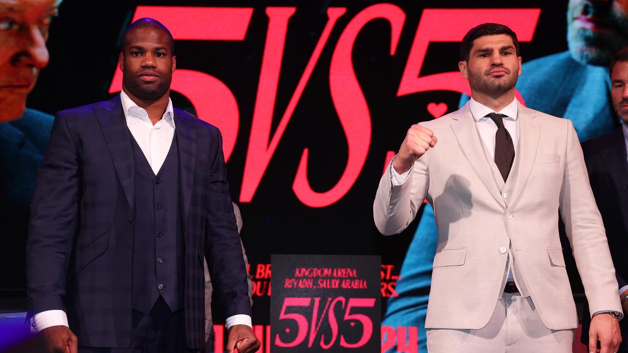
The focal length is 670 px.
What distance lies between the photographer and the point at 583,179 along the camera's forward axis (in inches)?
101

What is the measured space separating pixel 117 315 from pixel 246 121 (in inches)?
109

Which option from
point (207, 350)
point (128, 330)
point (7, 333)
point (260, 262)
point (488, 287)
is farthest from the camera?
point (260, 262)

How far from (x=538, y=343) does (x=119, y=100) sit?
1.70m

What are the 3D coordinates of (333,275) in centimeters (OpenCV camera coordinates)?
(12, 61, 411)

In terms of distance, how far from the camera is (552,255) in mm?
2469

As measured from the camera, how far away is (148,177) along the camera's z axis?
2.15m

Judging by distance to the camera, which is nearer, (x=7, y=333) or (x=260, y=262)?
(x=7, y=333)

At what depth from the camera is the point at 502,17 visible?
468 cm

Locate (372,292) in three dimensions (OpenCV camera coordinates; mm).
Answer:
(359, 711, 4125)

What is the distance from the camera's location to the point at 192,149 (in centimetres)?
227

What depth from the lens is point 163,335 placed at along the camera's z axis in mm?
2086

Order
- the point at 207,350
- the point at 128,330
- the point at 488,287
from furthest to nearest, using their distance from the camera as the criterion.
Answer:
the point at 207,350, the point at 488,287, the point at 128,330

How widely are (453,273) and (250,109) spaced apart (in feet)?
8.32

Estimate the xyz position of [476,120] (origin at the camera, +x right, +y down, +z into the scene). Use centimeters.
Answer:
(65, -22, 271)

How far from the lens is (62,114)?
2.19 metres

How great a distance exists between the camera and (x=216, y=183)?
2359mm

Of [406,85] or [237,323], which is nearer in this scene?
[237,323]

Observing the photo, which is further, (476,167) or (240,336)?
(476,167)

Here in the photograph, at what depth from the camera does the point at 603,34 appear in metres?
4.66

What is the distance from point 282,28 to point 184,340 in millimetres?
3036

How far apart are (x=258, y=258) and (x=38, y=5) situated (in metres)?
2.37

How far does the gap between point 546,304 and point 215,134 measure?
1.33 meters
